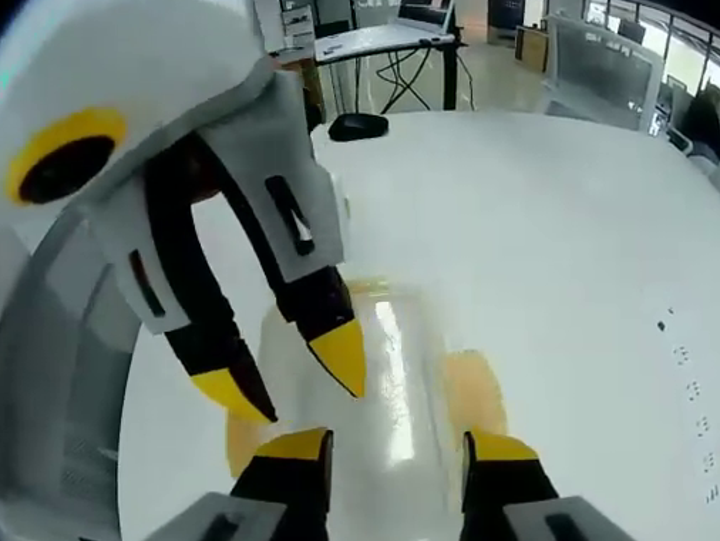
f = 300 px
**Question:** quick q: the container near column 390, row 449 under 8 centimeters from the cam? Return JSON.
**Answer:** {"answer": false}

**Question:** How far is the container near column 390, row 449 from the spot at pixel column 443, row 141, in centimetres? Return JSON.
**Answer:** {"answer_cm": 42.3}

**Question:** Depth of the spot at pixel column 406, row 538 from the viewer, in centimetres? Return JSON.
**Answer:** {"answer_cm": 14.0}

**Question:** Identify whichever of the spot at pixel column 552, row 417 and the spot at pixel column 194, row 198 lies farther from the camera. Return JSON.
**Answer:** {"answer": "spot at pixel column 552, row 417"}

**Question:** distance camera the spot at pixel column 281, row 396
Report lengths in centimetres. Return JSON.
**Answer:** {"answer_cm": 22.2}

